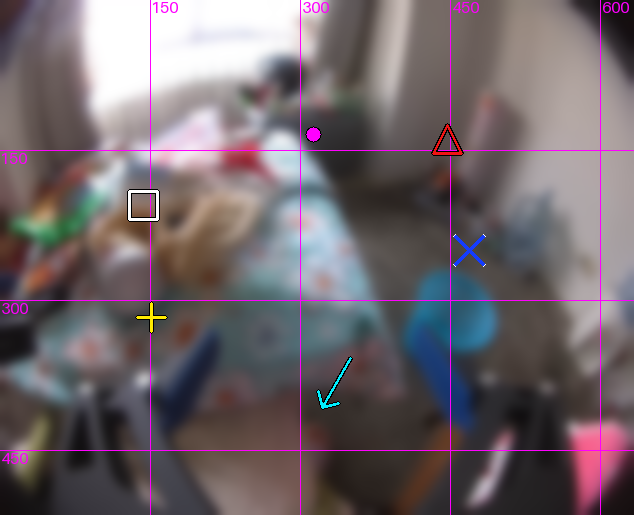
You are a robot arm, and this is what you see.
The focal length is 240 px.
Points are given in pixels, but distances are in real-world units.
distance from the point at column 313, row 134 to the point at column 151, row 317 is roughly 120.4 centimetres
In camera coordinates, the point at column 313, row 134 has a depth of 115.2 centimetres.
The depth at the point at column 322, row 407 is 58.0 centimetres.
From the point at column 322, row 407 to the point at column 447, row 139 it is 174.4 centimetres.
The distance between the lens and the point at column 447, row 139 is 136.6 centimetres.
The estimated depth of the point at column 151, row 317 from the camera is 20.0 centimetres.
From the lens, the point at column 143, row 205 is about 21.3 centimetres away.
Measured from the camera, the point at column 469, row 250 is 108.0 centimetres away.
